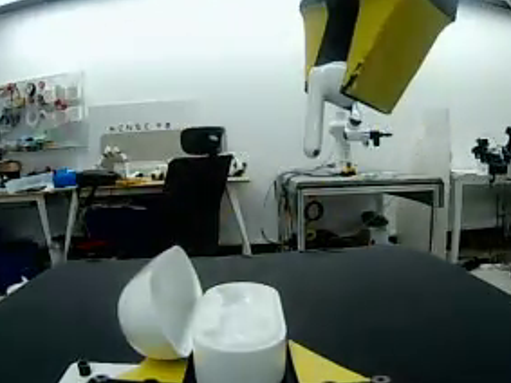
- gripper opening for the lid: 2 centimetres
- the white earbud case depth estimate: 9 centimetres
